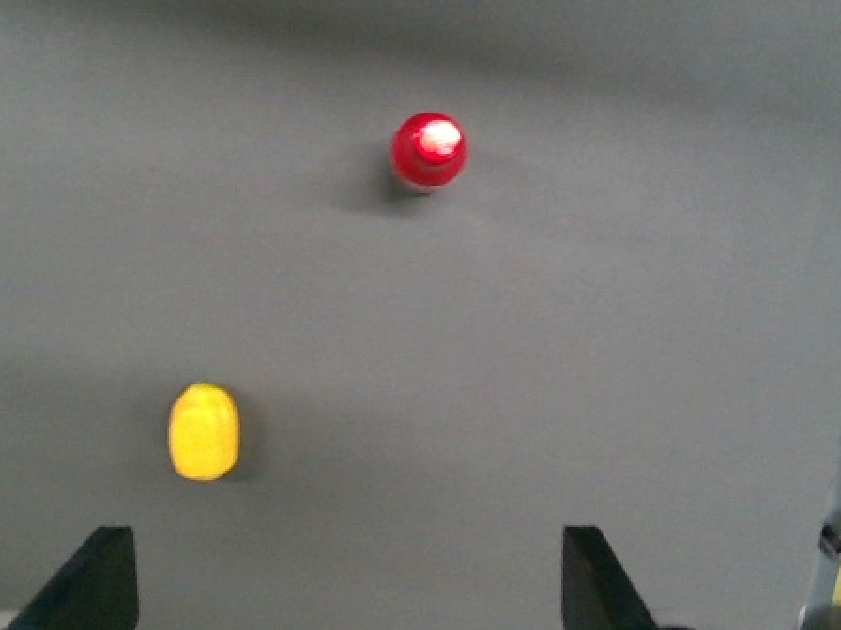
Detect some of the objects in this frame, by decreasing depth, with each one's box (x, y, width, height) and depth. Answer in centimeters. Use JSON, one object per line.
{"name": "yellow oval object", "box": [169, 382, 71, 100], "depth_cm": 57.1}
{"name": "red round object", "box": [390, 112, 77, 79], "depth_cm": 41.4}

